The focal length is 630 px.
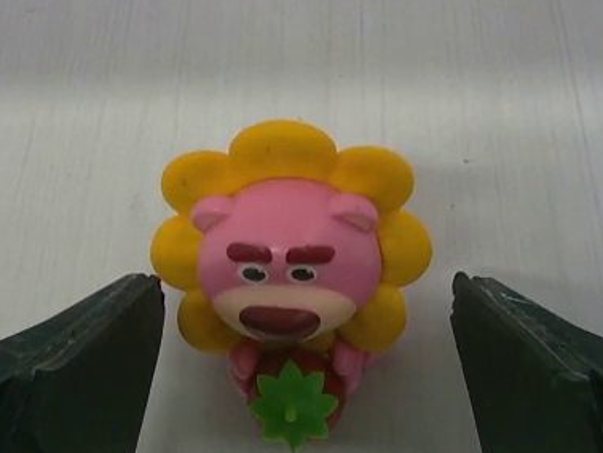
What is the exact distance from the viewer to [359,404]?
0.154m

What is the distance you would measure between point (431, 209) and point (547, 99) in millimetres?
49

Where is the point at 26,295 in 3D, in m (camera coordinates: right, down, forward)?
(-0.075, 0.019, 0.172)

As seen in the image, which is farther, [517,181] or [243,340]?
[517,181]

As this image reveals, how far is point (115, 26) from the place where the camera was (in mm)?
204

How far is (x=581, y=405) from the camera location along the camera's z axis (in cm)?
8.4

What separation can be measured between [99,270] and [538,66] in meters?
0.140

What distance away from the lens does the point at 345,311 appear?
0.398 ft

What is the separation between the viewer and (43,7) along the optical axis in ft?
0.688

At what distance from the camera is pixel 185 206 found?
127 mm

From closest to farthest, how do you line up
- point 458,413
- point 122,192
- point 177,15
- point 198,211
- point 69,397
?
point 69,397 → point 198,211 → point 458,413 → point 122,192 → point 177,15

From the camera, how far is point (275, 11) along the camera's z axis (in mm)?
200

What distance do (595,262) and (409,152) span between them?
57 millimetres

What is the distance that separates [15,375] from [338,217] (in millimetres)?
59

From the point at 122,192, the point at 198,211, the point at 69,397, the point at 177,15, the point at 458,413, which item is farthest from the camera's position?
the point at 177,15

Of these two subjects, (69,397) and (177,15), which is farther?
(177,15)

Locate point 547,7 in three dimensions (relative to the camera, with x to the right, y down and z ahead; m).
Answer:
(0.077, -0.069, 0.191)

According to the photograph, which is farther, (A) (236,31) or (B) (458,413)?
(A) (236,31)

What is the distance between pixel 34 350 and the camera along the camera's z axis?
0.314 ft

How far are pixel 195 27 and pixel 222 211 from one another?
0.104 metres

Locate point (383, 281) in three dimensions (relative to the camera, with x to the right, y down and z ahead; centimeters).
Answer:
(1.7, 1.1, 12.9)

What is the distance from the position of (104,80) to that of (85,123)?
0.016 m

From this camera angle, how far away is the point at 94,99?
194mm
